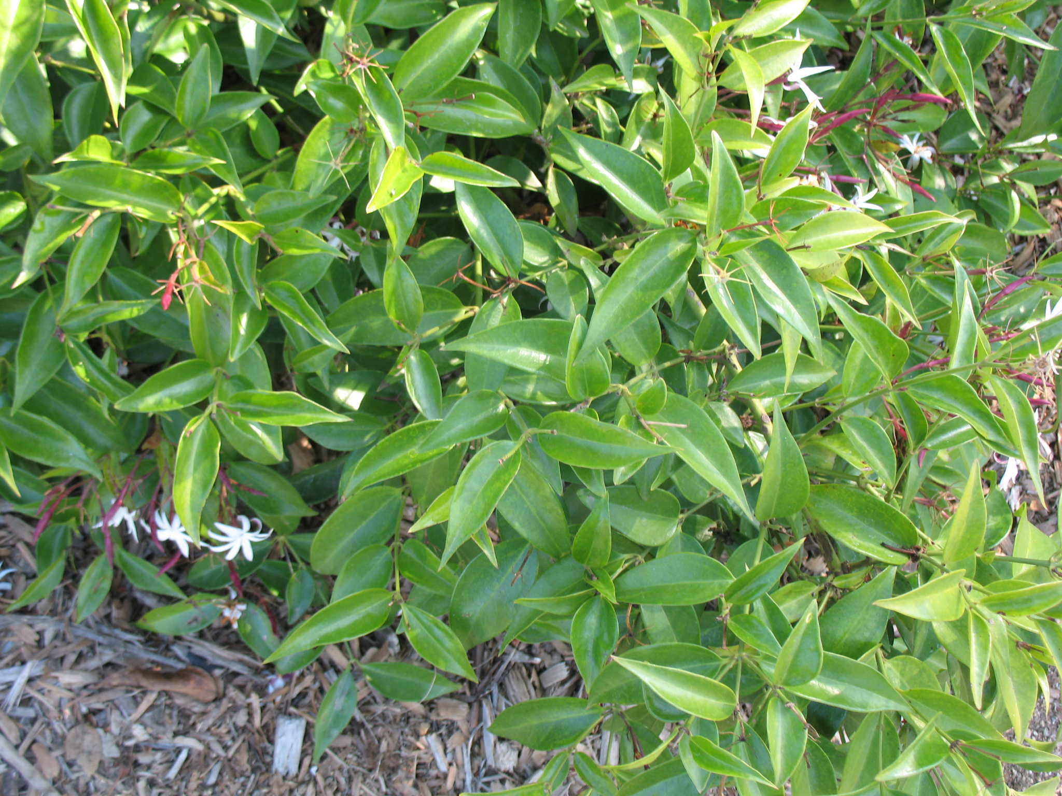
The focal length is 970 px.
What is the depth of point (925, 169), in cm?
61.1
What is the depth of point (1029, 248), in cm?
73.4
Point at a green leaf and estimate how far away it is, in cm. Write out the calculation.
Pixel: (116, 189)
Endpoints: (33, 176), (180, 202)
Span in pixels = sqrt((180 - 33)^2 + (202 - 176)^2) = 149 px
Actual span: about 6.1 cm
Distance = focal length * actual span / span in pixels = 970 * 6.1 / 149 = 39.7 cm
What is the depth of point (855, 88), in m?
0.528
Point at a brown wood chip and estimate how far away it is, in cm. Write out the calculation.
Pixel: (169, 681)
Endpoints: (106, 676), (223, 687)
Span in pixels = sqrt((223 - 106)^2 + (687 - 676)^2) = 118 px
Actual span: about 6.9 cm
Distance = focal length * actual span / span in pixels = 970 * 6.9 / 118 = 56.7 cm
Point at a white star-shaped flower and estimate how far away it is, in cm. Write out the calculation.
Pixel: (238, 537)
Endpoints: (207, 545), (271, 531)
Span in pixels = sqrt((271 - 207)^2 + (545 - 531)^2) = 66 px
Actual span: about 3.4 cm
Distance = focal length * actual span / span in pixels = 970 * 3.4 / 66 = 50.0 cm
